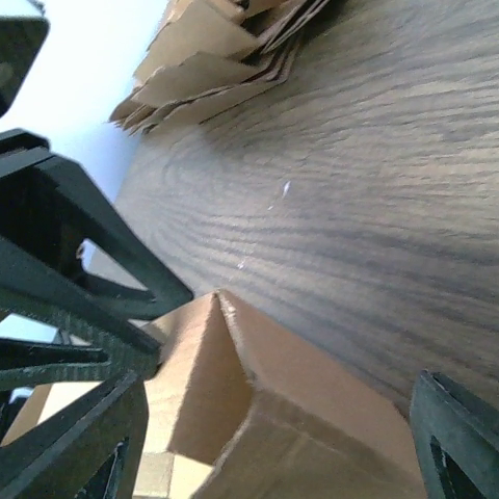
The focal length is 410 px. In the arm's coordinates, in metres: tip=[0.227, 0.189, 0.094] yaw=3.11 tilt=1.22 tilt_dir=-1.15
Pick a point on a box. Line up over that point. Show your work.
Box: pixel (259, 418)
Going straight down, the gripper lands at: (279, 395)
Offset right in the image ≈ 0.001 m
Offset up in the image ≈ -0.006 m
Image right, in the arm's axes = (cos(yaw), sin(yaw)) = (cos(3.11), sin(3.11)) = (-1.000, 0.032)
Image up, in the arm's axes = (-sin(yaw), cos(yaw)) = (-0.032, -1.000)
Move = offset right · image right + offset up · image up = 0.001 · (-1.000, 0.032) + (-0.006) · (-0.032, -1.000) = (-0.001, 0.006) m
New position = tip + move = (0.227, 0.189) + (-0.001, 0.006) = (0.226, 0.195) m
Length of the move = √((-0.001)² + 0.006²) = 0.006 m
Lined up before the move (within 0.02 m)? 0.006 < 0.02, so yes
